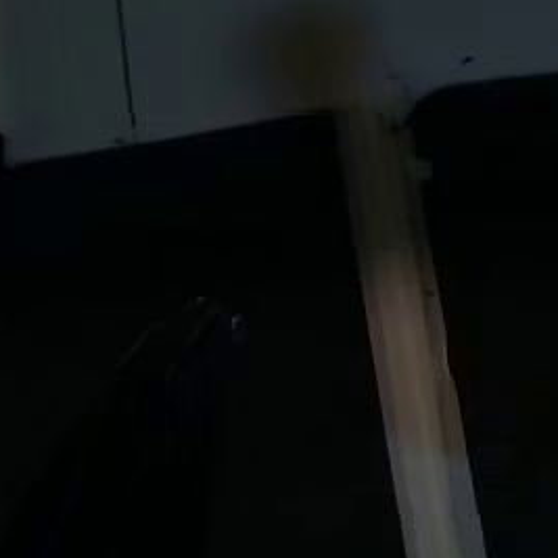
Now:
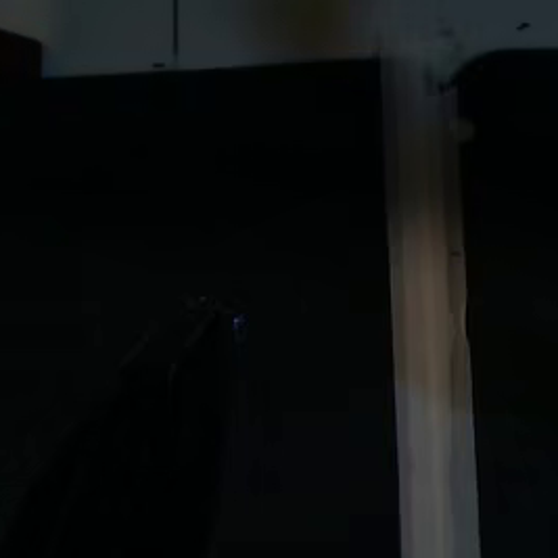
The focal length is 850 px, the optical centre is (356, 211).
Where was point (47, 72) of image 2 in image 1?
[10, 161]
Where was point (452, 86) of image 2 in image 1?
[406, 127]
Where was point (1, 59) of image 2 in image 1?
out of view
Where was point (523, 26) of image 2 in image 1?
[468, 60]
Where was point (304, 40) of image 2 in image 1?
[256, 100]
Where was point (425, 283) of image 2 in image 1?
[403, 325]
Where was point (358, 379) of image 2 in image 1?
[348, 430]
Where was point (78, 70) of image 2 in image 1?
[40, 155]
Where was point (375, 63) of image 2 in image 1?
[328, 114]
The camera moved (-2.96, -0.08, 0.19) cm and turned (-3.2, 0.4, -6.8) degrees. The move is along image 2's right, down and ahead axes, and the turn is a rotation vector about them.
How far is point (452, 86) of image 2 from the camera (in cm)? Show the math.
Same point in image 1: (406, 127)
Lens distortion: small
Without the rotation = (406, 127) rotated by (3.2, -0.4, 6.8) degrees = (413, 85)
Shift in x = 413 - 452 = -39 px
Pixels from centre = 413 - 356 = 57 px
Depth = (focal length * move right - pixels from centre * move ahead) / shift = (850 * (-2.96) - 57 * 0.19) / (-39) = (-2516 - 10.83) / (-39) = -2526.83 / (-39) = 64.8 cm
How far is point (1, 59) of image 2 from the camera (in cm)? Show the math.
Same point in image 1: out of view, so can't triangulate
Depth ~ 66.7 cm
